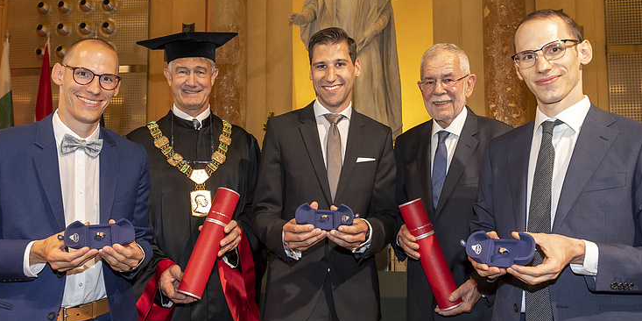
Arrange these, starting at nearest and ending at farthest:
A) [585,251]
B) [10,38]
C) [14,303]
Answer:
[585,251] < [14,303] < [10,38]

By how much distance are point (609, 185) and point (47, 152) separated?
2.07m

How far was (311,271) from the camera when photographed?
2.30 meters

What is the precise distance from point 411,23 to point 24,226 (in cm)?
836

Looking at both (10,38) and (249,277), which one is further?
(10,38)

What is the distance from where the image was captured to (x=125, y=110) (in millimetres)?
9321

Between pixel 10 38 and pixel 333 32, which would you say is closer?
pixel 333 32

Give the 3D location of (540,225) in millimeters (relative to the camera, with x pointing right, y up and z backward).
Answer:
(751, -223, -1729)

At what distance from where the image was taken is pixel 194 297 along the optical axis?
2234 millimetres

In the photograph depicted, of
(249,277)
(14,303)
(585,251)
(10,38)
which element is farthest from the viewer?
(10,38)

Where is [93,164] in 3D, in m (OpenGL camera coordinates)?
(-0.96, -0.02, -2.13)

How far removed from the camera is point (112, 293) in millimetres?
2042

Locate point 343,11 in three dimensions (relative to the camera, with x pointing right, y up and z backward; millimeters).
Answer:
(282, 1836, -6262)

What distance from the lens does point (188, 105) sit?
9.56 ft

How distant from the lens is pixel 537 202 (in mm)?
1766

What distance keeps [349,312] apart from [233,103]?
5891 mm

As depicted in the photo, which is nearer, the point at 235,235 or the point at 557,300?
the point at 557,300

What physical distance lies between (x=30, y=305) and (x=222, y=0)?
6964mm

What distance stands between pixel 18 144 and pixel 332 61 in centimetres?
140

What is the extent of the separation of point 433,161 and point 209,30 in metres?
6.55

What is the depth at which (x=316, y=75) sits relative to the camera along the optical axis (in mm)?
2499

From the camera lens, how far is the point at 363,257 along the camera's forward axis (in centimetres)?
230

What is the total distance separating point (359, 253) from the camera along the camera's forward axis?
2.29 m
